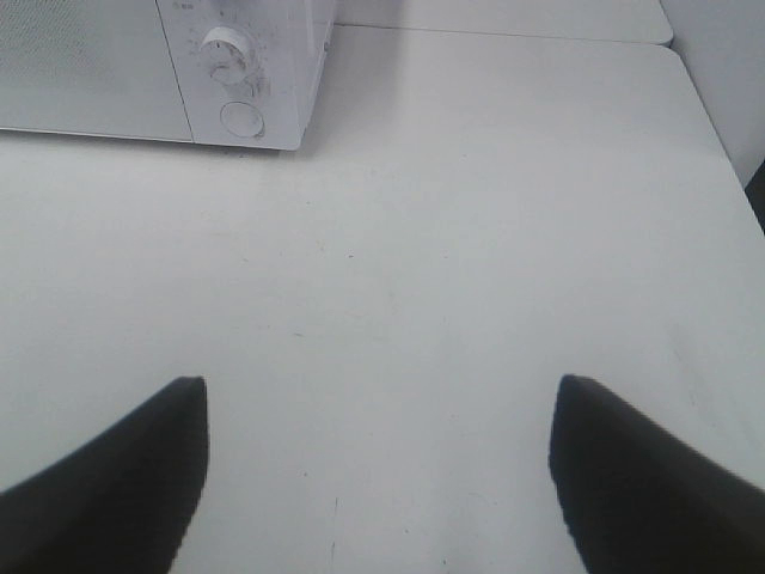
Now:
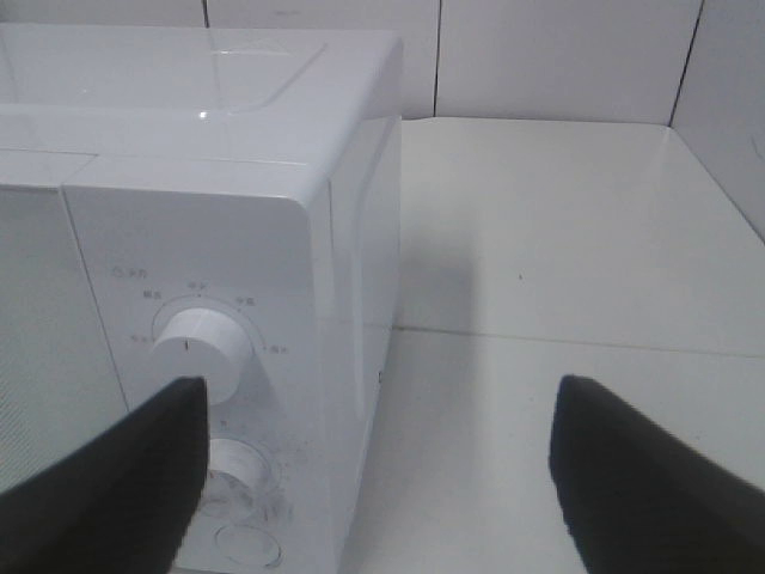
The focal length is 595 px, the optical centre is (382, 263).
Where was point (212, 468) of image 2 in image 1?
[218, 39]
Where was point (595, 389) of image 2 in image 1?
on the gripper
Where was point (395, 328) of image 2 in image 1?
[337, 23]
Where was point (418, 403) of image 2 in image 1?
[355, 70]
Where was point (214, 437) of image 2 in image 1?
[216, 25]
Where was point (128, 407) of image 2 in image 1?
[158, 1]
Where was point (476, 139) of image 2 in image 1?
out of view
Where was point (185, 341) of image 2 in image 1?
out of view
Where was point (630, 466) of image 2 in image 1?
on the gripper
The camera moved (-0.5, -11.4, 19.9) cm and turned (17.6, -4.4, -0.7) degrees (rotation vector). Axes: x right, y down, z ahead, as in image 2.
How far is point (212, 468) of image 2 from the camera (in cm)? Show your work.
Same point in image 1: (218, 39)
Lens distortion: small
Corrected for the turn = (218, 39) rotated by (-17.6, 4.4, 0.7) degrees = (277, 232)
Shift in y = 232 - 468 = -236 px
Pixels from centre = 232 - 263 = -31 px
Depth = (focal length * move down - pixels from centre * move ahead) / shift = (595 * (-11.4) - (-31) * 19.9) / (-236) = (-6783 - (-616.9)) / (-236) = -6166.1 / (-236) = 26.1 cm
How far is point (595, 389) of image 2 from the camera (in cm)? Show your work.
Same point in image 1: it moves with the camera, so can't triangulate
Depth by eye ~ 11.1 cm
